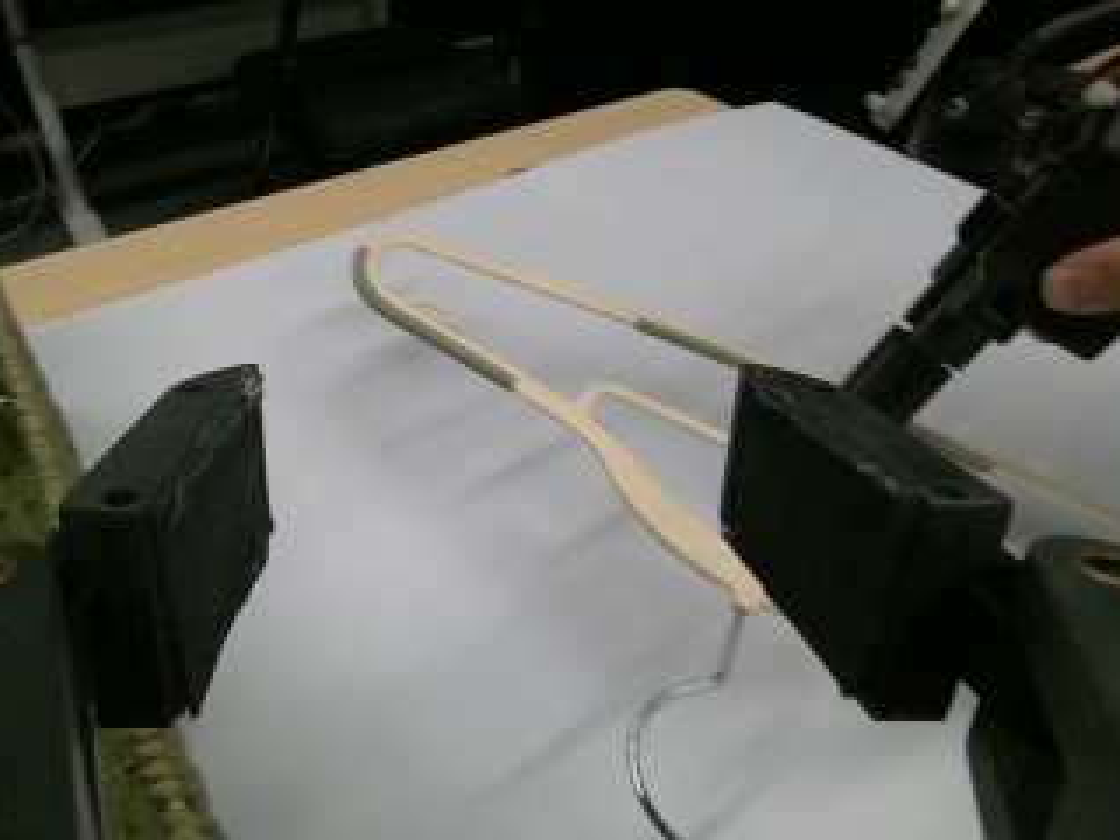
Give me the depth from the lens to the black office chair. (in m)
1.187 m or so.
